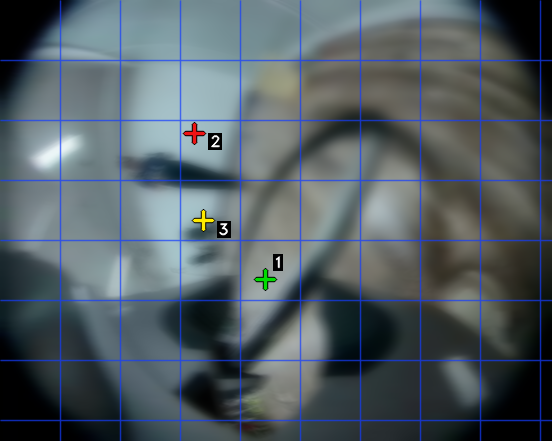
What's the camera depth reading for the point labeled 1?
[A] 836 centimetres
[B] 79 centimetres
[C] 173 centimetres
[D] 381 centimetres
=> B
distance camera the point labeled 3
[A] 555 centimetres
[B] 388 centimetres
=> B
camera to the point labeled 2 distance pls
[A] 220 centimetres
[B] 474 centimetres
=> A
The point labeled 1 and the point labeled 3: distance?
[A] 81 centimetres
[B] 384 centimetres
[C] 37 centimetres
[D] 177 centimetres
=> B
